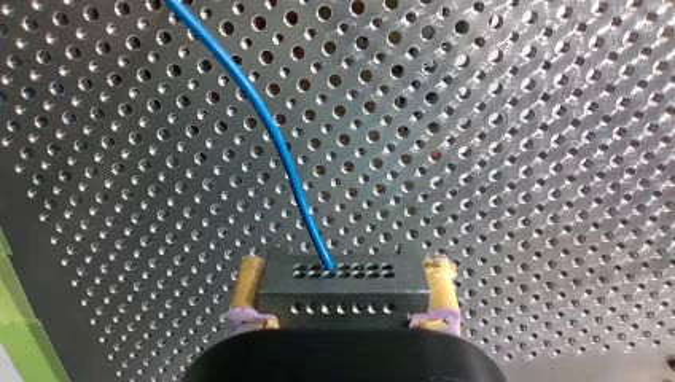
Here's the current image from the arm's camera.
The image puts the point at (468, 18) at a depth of 286 mm.
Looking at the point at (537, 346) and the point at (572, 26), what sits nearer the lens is the point at (572, 26).
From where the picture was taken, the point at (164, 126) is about 322 mm away.
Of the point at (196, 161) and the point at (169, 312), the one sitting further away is the point at (169, 312).
